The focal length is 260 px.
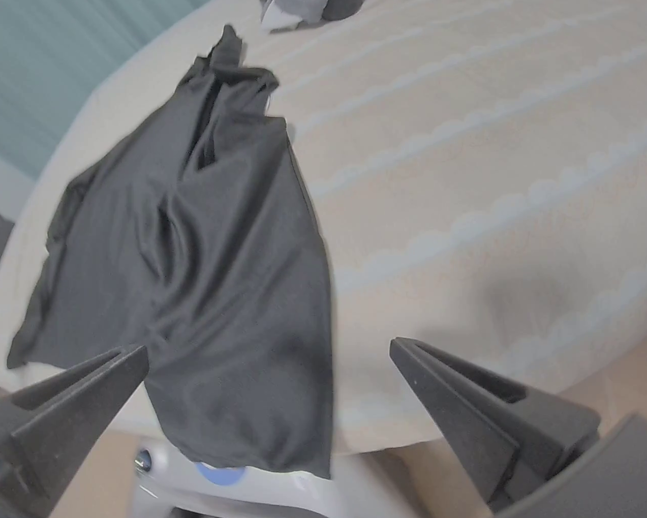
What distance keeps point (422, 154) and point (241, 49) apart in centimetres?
37.8

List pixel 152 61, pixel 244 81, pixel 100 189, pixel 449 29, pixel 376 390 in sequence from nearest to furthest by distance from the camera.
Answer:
1. pixel 376 390
2. pixel 449 29
3. pixel 244 81
4. pixel 100 189
5. pixel 152 61

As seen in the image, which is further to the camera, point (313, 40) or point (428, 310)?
point (313, 40)

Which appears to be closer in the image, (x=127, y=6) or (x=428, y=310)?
(x=428, y=310)

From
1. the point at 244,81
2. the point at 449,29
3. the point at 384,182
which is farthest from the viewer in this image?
the point at 244,81

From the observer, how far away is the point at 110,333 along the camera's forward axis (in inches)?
8.17

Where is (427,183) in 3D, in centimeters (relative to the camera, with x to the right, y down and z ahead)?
(7.2, -4.9, 17.4)

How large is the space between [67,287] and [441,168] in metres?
0.465

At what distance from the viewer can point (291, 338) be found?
0.527 feet

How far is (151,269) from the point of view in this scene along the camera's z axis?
0.713 ft

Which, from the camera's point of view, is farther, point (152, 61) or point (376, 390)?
point (152, 61)

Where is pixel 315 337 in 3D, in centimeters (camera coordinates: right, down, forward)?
(-0.4, 4.7, 15.8)

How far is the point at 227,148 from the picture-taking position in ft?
0.746

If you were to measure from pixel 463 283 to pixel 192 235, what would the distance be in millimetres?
205

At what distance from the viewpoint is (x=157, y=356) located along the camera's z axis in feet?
0.582

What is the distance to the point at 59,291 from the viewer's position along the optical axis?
0.270m

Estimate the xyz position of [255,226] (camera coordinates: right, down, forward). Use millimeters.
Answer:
(-53, -25, 201)

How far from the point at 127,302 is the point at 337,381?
0.209m

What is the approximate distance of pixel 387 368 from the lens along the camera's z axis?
14.6 cm

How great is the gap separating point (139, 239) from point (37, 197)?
0.802 m

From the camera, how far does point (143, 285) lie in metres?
0.213

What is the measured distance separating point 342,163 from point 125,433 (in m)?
0.312

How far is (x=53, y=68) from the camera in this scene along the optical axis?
2.566ft
